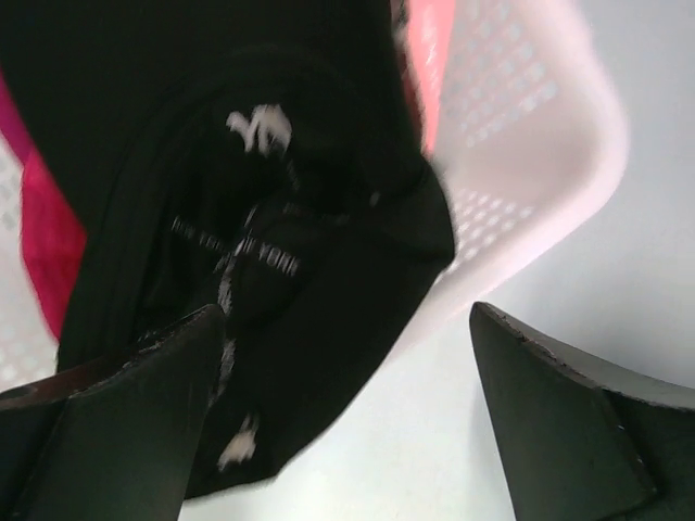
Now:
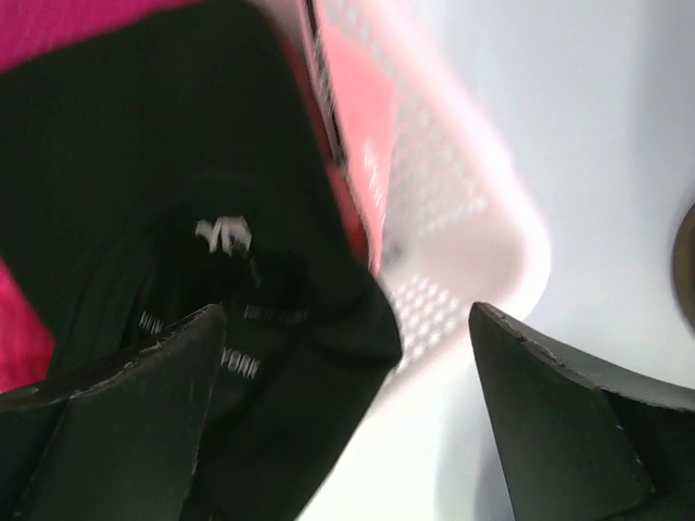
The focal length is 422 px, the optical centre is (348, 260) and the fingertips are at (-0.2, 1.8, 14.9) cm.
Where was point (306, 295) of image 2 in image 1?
[351, 191]
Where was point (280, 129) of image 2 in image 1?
out of view
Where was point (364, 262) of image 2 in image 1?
[417, 145]
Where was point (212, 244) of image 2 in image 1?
[248, 143]
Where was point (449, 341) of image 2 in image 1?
[506, 240]
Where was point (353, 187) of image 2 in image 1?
[411, 58]
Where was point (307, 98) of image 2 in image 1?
out of view
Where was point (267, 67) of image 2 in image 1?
out of view
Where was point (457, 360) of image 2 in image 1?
[515, 260]
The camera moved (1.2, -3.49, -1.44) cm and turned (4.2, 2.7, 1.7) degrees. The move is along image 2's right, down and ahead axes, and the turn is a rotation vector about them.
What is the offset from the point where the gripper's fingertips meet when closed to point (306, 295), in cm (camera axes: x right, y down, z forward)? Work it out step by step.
Match in image 1: (351, 191)
Lens distortion: small
Without the rotation = (351, 191) rotated by (-4.2, -2.7, -1.7) degrees = (330, 223)
Parallax in y = 223 − 295 = -72 px
Pixels from centre = 223 − 260 = -37 px
Depth = (focal length × move down − pixels from centre × move ahead) / parallax = (422 × (-3.49) − (-37) × (-1.44)) / (-72) = (-1472.78 − 53.28) / (-72) = -1526.06 / (-72) = 21.2 cm
Right of the camera = (x − centre x) × depth / focal length = (306 − 348) × 21.2 / 422 = -2.1 cm
Down from the camera = (y − centre y) × depth / focal length = (295 − 260) × 21.2 / 422 = 1.8 cm
From the fingertips = (right, down, depth) − fingertips = (-2.1, 1.8, 21.2) − (-0.2, 1.8, 14.9) = (-1.9, 0.0, 6.3) cm
Between the fingers? no
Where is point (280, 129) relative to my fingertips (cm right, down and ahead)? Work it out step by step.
Match in image 1: out of view, so can't triangulate
Depth ≈ 17.0 cm
Right of the camera = (x − centre x) × depth / focal length = (280 − 348) × 17.0 / 422 = -2.7 cm
Down from the camera = (y − centre y) × depth / focal length = (129 − 260) × 17.0 / 422 = -5.3 cm
From the fingertips = (right, down, depth) − fingertips = (-2.7, -5.3, 17.0) − (-0.2, 1.8, 14.9) = (-2.5, -7.1, 2.1) cm
Between the fingers? no
